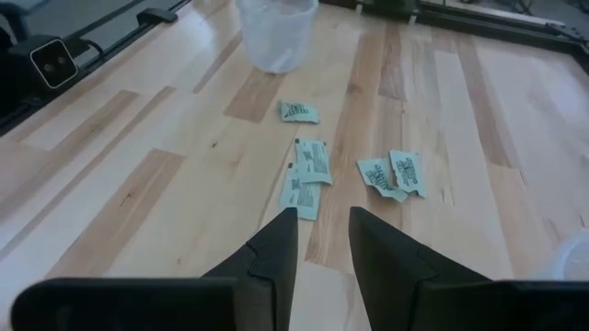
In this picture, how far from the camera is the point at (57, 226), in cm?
Approximately 23.8 centimeters

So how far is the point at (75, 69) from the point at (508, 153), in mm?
Approximately 529 millimeters

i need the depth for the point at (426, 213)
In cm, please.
Approximately 28.4 centimeters

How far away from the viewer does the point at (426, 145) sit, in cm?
Approximately 35.0 centimeters

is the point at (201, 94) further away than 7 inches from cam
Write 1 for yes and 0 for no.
1

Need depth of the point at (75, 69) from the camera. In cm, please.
Approximately 35.3 centimeters

